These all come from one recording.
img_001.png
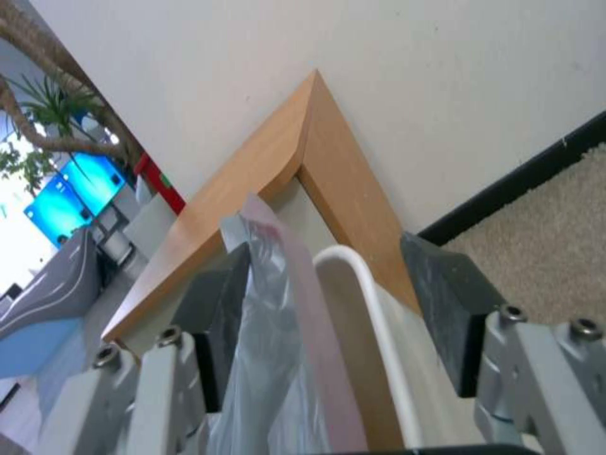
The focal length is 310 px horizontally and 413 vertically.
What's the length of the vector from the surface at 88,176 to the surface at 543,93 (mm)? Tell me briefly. approx 5471 millimeters
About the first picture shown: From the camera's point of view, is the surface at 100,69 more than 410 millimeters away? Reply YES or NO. YES
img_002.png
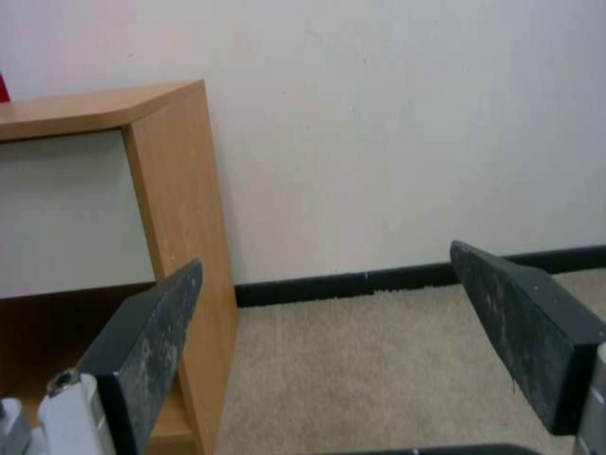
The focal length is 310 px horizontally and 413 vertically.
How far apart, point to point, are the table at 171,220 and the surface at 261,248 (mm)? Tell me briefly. ~370 millimeters
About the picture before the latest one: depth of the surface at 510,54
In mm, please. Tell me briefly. Looks like 578 millimeters.
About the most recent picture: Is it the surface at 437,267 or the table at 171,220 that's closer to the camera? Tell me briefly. The table at 171,220 sits closer.
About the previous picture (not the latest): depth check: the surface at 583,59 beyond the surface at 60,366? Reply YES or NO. NO
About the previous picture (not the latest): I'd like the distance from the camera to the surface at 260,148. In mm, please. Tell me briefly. Approximately 487 millimeters.
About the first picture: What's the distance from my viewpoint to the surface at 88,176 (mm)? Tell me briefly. 4614 millimeters, roughly.
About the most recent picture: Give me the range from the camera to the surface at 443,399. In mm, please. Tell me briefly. Maybe 585 millimeters.
